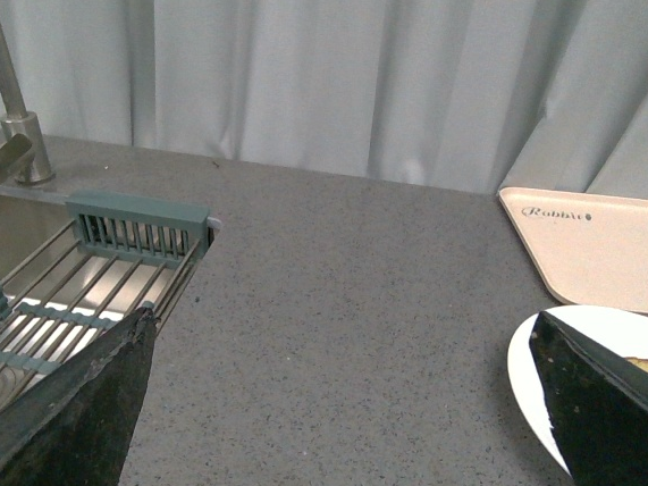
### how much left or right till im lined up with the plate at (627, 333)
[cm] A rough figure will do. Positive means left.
-30

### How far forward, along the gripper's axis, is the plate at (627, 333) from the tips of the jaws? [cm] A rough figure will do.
24

